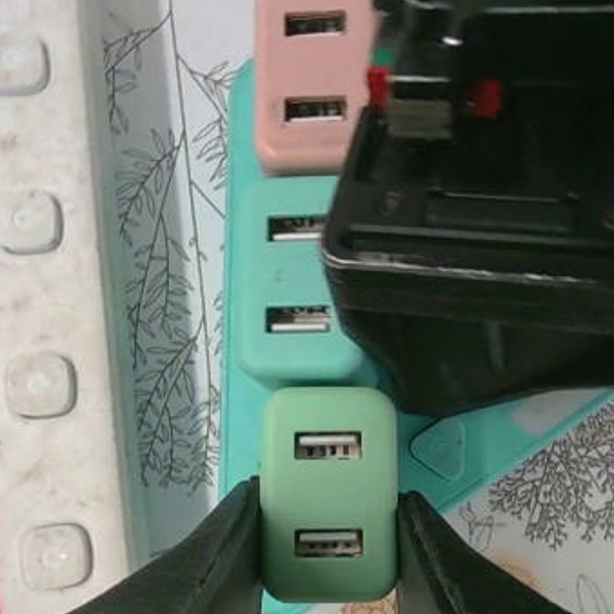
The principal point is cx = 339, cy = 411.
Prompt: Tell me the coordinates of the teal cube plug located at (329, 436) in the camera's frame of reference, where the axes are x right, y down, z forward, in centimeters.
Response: -0.2, 0.5, 13.3

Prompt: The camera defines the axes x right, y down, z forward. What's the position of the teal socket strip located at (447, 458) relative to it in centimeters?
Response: 2.6, 1.2, 17.5

